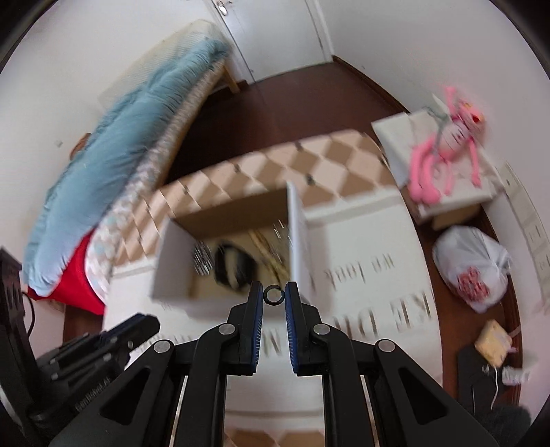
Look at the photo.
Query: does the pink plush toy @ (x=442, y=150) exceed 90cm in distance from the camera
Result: no
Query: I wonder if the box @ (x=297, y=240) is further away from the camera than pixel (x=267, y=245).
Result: no
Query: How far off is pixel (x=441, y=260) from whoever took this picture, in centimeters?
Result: 49.2
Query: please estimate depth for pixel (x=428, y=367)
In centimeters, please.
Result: 14.1
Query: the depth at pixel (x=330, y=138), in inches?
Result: 13.4
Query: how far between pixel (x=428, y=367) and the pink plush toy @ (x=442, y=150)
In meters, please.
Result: 0.653
